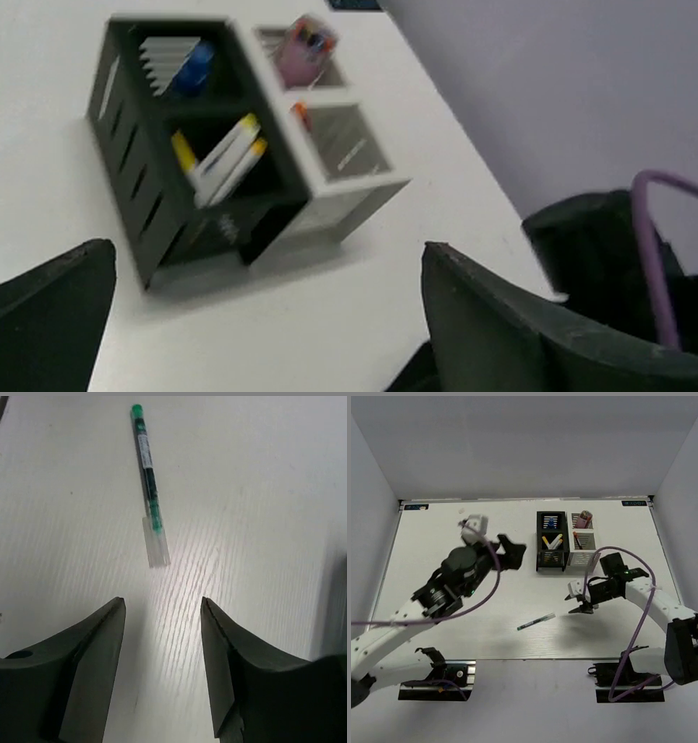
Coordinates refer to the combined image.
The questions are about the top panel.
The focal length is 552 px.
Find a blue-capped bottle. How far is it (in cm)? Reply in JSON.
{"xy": [191, 68], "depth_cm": 42.3}
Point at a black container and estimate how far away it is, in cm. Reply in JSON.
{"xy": [177, 152], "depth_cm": 40.4}
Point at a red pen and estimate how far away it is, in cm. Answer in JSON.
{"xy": [299, 111], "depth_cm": 46.1}
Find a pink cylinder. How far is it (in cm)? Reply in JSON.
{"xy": [303, 54], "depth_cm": 49.6}
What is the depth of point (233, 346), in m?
0.47
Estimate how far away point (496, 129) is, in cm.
79.3
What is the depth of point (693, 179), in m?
0.61
